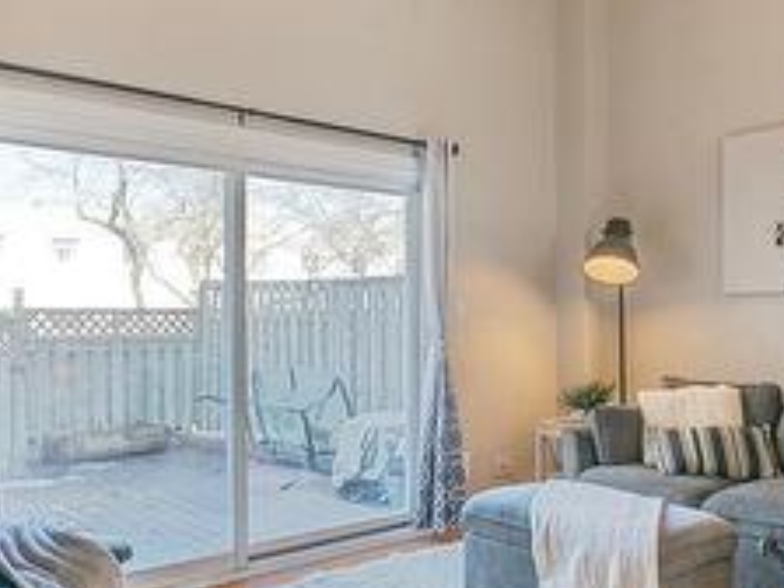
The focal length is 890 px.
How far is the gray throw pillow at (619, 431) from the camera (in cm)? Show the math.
Edge pixels: (616, 404), (616, 465)
Real size: about 31.2 cm
Size in pixels = 465 - 404 = 61 px
Distance from the camera = focal length * real size / size in pixels = 890 * 31.2 / 61 = 455.2 cm
